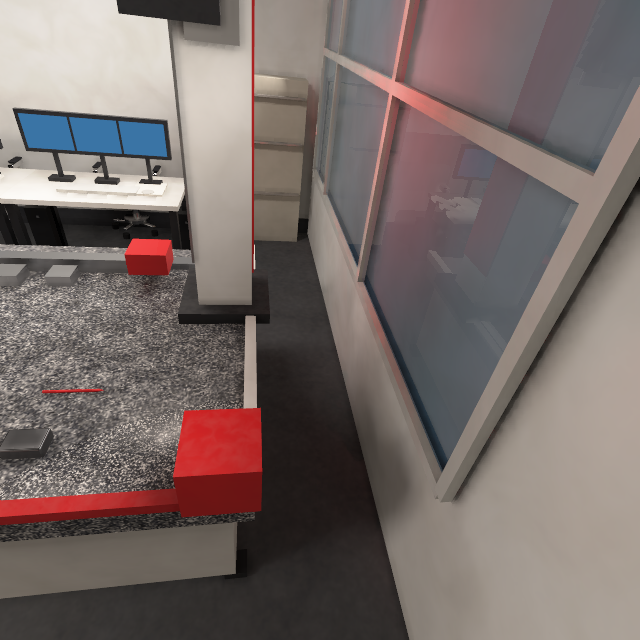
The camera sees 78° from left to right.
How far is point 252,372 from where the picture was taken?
1.66m

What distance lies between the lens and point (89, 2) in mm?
3276

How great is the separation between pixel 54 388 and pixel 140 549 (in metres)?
0.70

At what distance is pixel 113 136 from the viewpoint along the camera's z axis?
3218mm

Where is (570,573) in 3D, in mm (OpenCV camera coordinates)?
(525, 532, 830)

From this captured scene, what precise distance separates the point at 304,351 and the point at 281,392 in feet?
1.52

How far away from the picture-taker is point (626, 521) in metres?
0.71

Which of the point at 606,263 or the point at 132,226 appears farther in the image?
the point at 132,226

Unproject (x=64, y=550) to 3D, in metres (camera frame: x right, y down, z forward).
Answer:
(-0.933, 0.841, 1.445)

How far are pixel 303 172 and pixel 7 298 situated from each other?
314.5 cm

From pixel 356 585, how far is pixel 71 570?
1.20m

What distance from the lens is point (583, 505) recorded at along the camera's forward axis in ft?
2.62

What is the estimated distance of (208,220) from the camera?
1.72 m

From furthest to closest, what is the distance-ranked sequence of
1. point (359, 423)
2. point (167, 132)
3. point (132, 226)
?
point (132, 226)
point (167, 132)
point (359, 423)

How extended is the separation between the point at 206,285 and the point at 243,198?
476 millimetres

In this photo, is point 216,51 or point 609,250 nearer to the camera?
point 609,250

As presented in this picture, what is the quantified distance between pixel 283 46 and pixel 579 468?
4.08 meters

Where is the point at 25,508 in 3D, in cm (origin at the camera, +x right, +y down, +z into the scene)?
(-84.7, 54.2, 113.8)

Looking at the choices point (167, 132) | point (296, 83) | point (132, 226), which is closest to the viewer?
point (167, 132)

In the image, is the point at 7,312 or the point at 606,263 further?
the point at 7,312

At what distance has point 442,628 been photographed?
4.554ft

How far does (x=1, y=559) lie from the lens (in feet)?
4.67

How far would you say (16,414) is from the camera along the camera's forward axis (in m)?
1.44
